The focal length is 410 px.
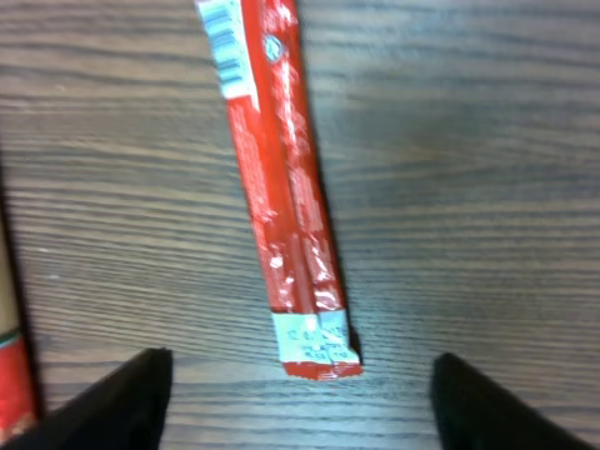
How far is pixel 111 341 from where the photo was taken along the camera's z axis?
18.8 centimetres

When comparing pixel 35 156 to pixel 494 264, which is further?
pixel 35 156

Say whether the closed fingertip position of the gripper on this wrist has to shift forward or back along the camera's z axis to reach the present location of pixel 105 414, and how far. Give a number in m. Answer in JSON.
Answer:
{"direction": "back", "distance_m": 0.029}

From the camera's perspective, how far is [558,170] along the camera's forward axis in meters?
0.13

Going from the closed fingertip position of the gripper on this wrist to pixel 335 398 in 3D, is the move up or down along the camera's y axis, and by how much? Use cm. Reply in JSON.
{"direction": "down", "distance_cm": 4.0}

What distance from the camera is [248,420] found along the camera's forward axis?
18.6cm

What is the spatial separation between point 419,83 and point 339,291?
0.08 metres

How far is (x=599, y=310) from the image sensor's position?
0.14m

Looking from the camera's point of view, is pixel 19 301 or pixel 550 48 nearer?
pixel 550 48

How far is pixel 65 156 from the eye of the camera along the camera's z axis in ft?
0.54

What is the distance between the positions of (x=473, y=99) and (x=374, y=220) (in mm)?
53

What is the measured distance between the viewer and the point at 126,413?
0.241 feet

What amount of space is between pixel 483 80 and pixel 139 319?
6.57 inches

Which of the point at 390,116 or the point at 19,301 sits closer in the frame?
the point at 390,116

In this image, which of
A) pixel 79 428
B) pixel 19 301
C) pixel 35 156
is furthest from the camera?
pixel 19 301

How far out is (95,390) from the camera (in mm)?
71

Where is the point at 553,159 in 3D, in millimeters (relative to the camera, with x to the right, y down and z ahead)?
(84, -22, 133)

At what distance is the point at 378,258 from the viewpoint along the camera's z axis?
0.505ft

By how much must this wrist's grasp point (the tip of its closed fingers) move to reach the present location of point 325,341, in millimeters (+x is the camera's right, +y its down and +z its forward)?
(10, 11, 62)

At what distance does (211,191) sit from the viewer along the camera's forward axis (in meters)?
0.16

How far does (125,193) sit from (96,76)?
0.05 m

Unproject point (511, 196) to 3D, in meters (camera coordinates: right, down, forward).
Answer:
(0.073, -0.010, 0.139)

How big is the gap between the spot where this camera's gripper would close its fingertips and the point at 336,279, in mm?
59

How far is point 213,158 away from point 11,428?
0.16 metres

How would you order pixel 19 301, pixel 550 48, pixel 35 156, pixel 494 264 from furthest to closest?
1. pixel 19 301
2. pixel 35 156
3. pixel 494 264
4. pixel 550 48

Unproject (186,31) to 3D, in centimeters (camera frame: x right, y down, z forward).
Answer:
(-4.0, -6.9, 14.4)

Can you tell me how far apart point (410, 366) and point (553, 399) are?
0.06 m
